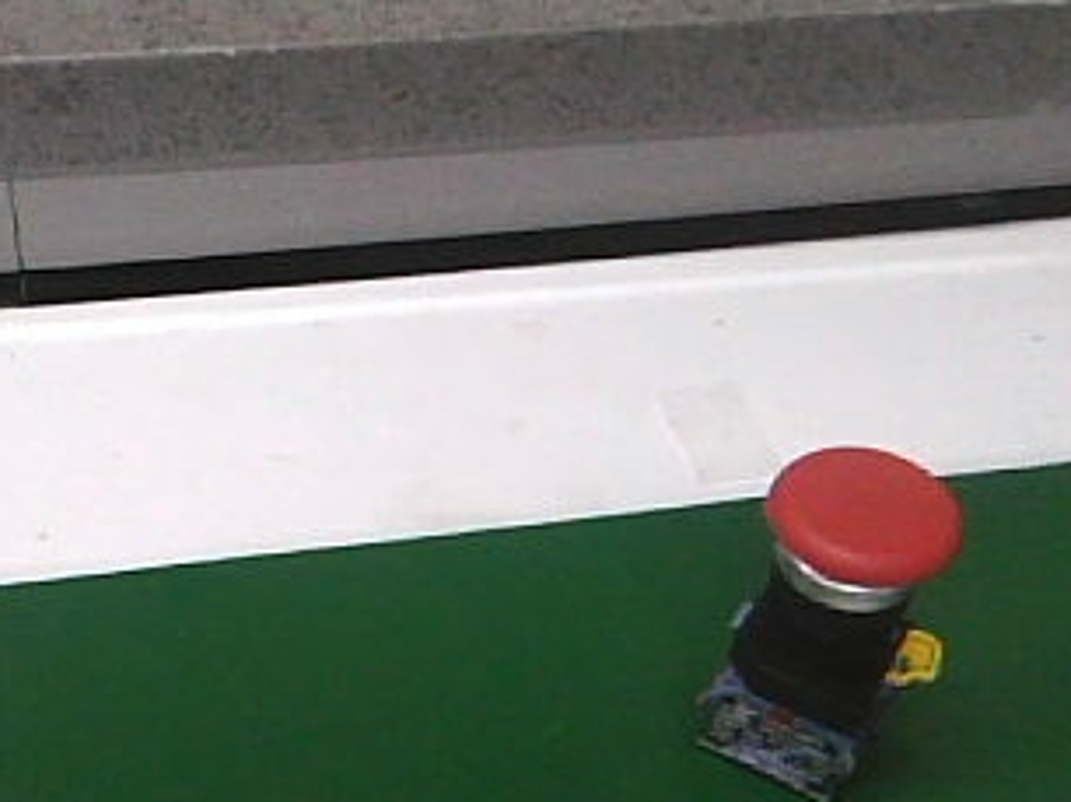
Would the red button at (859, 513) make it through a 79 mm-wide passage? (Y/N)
Y
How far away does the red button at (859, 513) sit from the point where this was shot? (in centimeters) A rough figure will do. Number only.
35
